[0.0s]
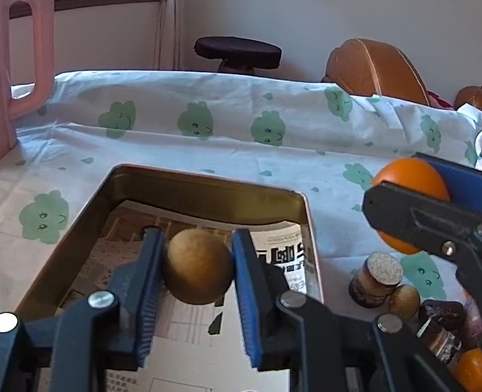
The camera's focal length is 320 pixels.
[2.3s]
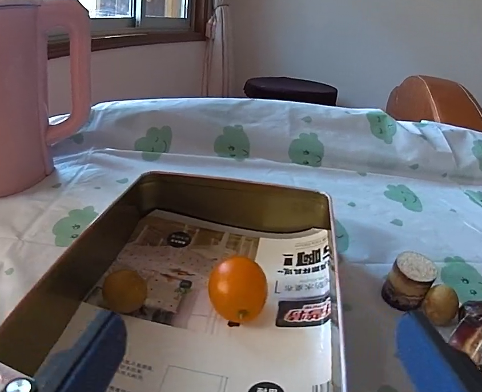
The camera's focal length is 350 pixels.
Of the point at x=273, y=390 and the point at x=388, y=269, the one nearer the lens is the point at x=273, y=390.
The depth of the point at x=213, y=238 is 28 cm.
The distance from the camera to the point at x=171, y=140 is 43 cm.
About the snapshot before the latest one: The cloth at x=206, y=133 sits 39 cm from the camera.
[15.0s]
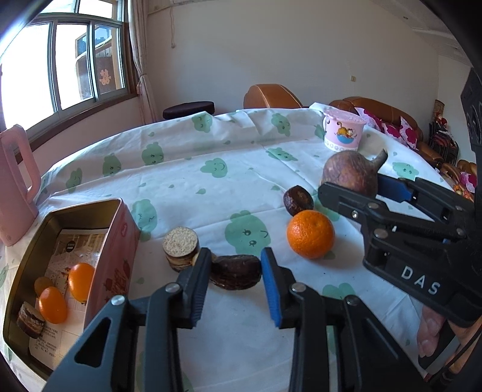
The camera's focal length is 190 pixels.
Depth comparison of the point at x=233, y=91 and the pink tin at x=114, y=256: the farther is the point at x=233, y=91.
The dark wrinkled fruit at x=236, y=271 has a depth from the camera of 11 cm.
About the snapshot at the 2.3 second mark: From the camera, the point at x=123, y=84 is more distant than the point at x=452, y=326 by 141 cm.
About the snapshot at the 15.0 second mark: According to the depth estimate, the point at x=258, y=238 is 19 cm from the camera.
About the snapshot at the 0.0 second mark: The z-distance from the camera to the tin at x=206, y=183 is 24 cm.
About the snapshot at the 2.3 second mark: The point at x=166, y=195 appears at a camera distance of 29 cm.
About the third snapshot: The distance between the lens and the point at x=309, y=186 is 25 cm.
